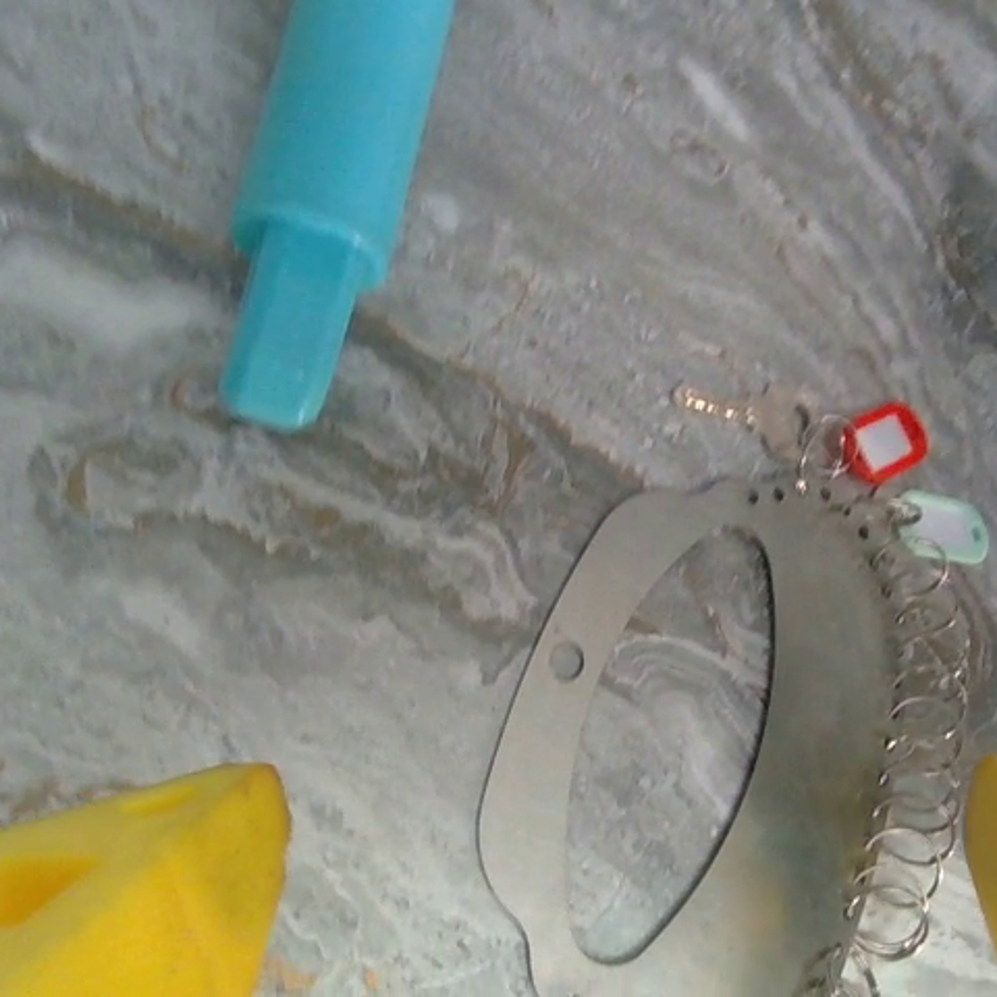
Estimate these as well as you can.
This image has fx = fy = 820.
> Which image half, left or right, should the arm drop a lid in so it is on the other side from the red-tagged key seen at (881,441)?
Left.
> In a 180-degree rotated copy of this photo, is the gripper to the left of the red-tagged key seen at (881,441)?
No.
